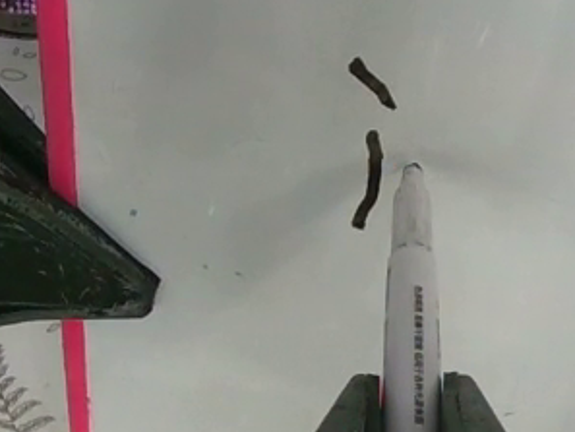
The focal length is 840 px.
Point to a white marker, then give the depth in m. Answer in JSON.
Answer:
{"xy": [409, 274], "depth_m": 0.158}

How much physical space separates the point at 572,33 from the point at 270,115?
67mm

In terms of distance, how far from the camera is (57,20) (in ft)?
0.603

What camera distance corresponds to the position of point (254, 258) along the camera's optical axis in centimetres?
21.7

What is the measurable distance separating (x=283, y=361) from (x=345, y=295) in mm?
33

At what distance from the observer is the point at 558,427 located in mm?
240

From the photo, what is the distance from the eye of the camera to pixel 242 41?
7.08 inches

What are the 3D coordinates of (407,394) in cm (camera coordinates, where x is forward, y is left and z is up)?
(13.3, -2.0, -2.9)

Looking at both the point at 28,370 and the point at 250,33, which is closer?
the point at 250,33

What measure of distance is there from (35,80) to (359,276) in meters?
0.175

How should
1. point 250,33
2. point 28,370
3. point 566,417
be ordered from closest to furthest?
point 250,33 < point 566,417 < point 28,370

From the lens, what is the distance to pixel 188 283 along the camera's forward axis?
22.6 centimetres

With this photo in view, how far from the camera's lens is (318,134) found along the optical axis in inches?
7.53

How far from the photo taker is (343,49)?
0.177 meters

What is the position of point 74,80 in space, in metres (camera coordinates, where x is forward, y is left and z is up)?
(0.192, 0.045, 0.029)

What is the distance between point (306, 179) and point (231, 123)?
22 mm

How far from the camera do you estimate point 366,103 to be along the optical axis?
18.4 cm

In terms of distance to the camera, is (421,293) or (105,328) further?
(105,328)
